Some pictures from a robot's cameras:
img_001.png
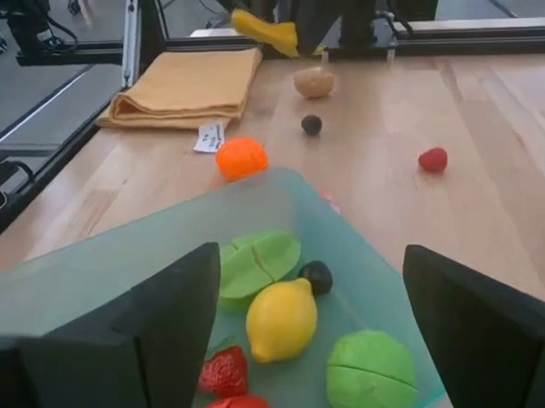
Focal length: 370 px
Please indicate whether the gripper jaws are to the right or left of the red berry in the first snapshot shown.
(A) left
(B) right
A
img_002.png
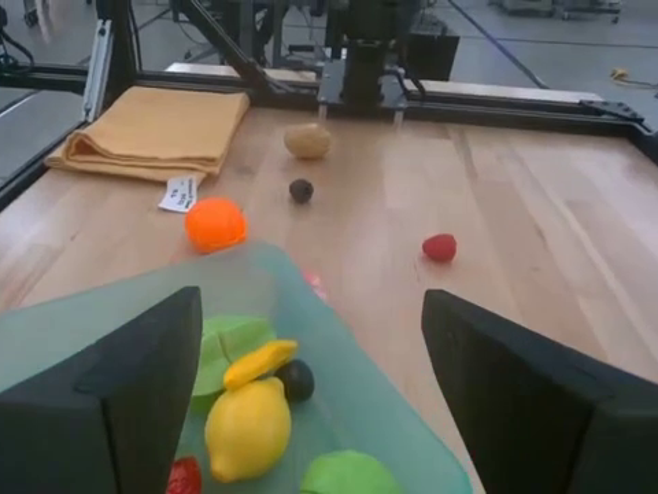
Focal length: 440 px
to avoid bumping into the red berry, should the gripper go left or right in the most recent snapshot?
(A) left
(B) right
B
